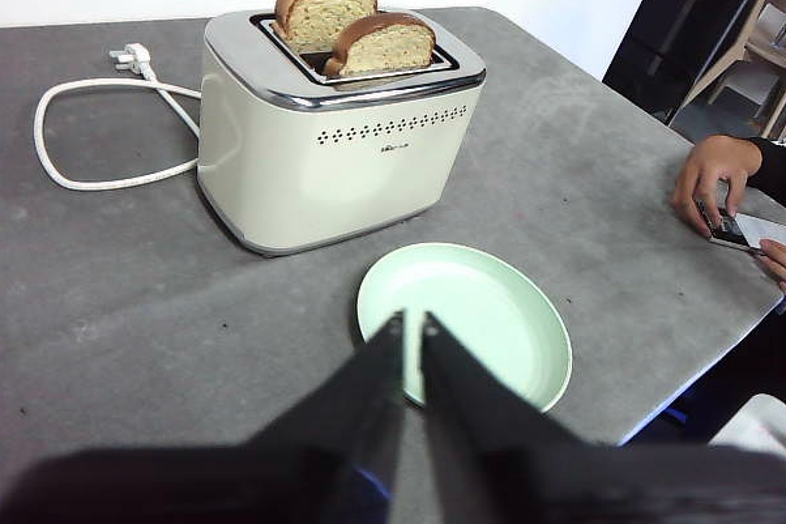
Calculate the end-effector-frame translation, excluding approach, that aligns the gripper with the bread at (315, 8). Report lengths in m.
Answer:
0.085 left; 0.056 up
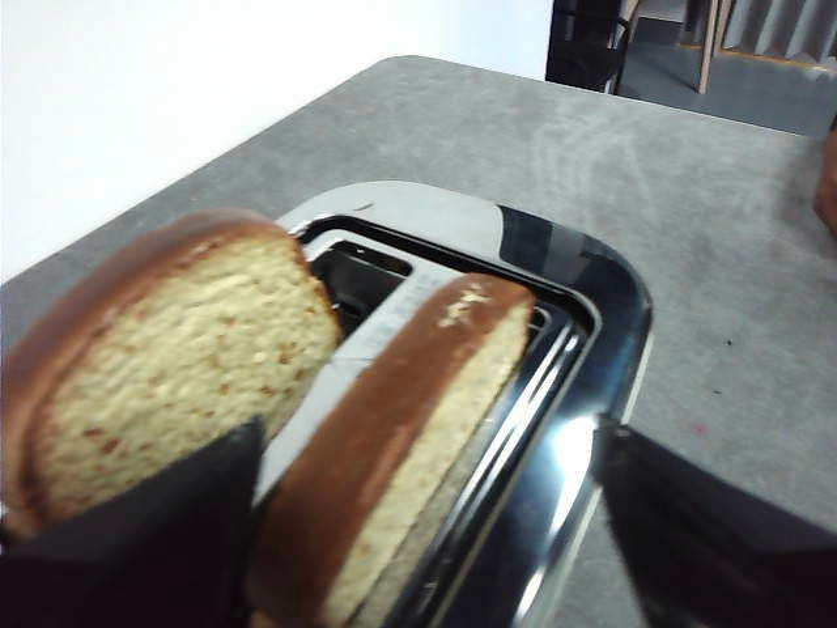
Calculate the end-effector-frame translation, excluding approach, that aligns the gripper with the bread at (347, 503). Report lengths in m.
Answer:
0.015 left; 0.000 down
